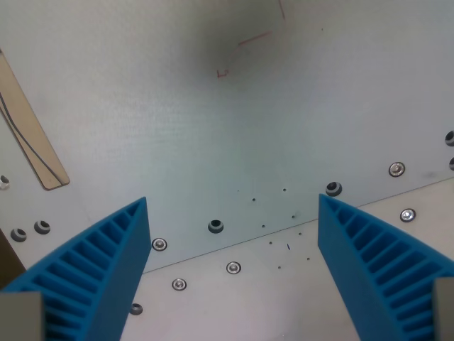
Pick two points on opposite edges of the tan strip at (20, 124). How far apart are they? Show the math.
Real size ≈ 2.4 cm
Edge pixels: (11, 129), (35, 116)
Size in pixels = √((35 − 11)² + (129 − 116)²) = 27 px
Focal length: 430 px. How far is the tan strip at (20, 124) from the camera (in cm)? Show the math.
Depth = focal length × real size ÷ size in pixels = 430 × 2.4 ÷ 27 = 38.2 cm
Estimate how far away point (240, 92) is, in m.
0.357
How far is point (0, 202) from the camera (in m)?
0.392
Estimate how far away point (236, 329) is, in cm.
45.9
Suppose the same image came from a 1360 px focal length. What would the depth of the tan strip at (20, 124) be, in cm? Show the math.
Depth = focal length × real size ÷ size in pixels = 1360 × 2.4 ÷ 27 = 120.9 cm
